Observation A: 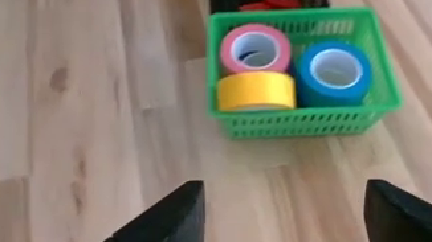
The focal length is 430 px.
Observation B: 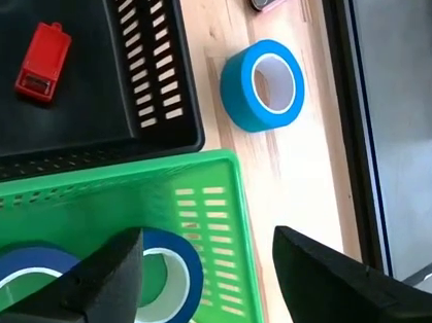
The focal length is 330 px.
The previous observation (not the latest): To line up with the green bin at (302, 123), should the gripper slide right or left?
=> right
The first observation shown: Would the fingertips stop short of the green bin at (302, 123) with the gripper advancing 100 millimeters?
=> yes
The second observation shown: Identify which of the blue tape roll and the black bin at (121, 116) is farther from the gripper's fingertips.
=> the blue tape roll
